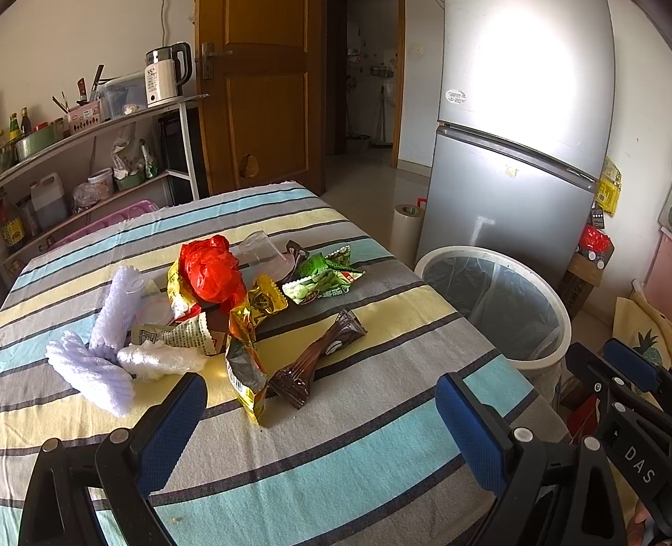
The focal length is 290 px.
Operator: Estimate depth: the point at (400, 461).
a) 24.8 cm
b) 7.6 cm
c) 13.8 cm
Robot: c) 13.8 cm
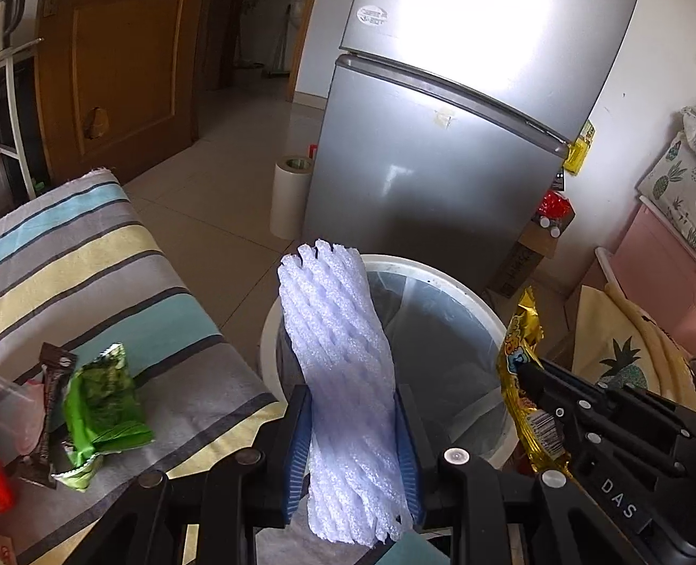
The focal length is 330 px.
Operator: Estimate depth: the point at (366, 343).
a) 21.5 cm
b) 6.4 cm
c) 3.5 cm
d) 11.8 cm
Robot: d) 11.8 cm
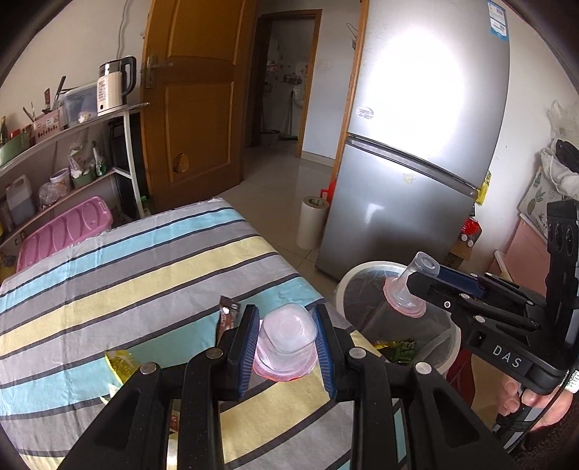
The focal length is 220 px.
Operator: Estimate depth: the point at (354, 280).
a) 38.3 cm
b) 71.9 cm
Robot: a) 38.3 cm
